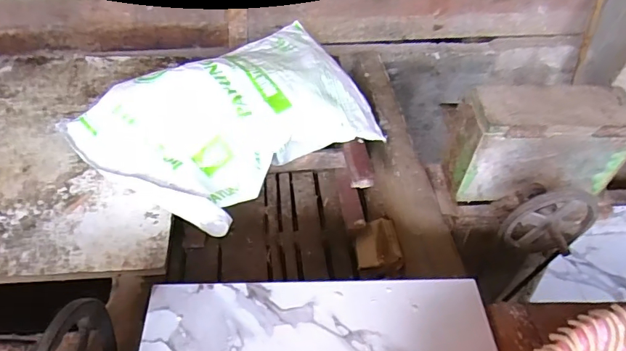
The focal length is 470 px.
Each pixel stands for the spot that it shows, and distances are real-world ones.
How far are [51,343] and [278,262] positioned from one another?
2.335ft

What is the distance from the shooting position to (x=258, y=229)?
127.3cm

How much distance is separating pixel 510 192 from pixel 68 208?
0.997 metres

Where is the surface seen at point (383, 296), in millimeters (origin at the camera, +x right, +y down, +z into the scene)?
(106, 183, 715)

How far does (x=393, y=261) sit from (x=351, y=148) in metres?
0.308

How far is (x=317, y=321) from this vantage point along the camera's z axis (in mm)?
682

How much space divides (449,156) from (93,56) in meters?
1.108

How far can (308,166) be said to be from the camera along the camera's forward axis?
4.153ft

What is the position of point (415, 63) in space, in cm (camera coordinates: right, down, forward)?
(36.6, -39.9, 168.6)

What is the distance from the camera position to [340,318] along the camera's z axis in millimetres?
687

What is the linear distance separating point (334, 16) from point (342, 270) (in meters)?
0.871

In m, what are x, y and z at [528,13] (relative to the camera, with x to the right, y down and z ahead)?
(0.765, -0.577, 1.684)

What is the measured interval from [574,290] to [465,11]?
1064mm

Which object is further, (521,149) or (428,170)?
(428,170)

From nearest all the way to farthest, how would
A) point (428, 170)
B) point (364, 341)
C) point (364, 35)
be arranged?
point (364, 341), point (428, 170), point (364, 35)

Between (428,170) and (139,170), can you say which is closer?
(139,170)

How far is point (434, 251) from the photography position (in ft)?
3.532

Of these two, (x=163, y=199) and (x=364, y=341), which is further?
(x=163, y=199)

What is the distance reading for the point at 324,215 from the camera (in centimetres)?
132.6

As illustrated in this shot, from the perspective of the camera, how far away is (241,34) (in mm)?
1542

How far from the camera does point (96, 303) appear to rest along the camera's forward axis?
2.065ft

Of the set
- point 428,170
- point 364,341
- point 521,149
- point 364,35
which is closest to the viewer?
point 364,341

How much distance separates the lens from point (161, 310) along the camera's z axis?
0.688 meters
